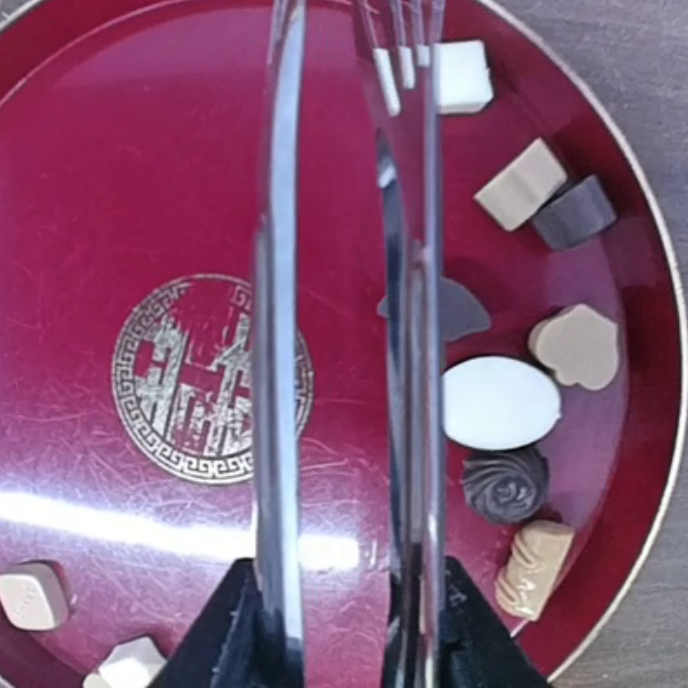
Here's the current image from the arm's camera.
[request] Measuring sideways from the dark brown chocolate @ 504,480, which edge of the frame, right or left, could a ruler reach in the shortest distance?
[reply] right
[request] Gust hitting the white chocolate @ 499,400 on its outward-facing side: would it move right or left in the photo?
[reply] left
[request] For someone standing behind the camera and looking the same way, is the dark brown chocolate @ 504,480 to their right or left?
[reply] right
[request] As the wrist camera sees it, which direction, right or left, brings the gripper toward contact with the white chocolate @ 499,400?
[reply] right
[request] Scanning the photo from its right edge to its left, does the centre come before or after the red plate @ 52,315?
[reply] before
[request] Is a right pan the correct fix for the red plate @ 52,315 being off-centre?
[reply] no
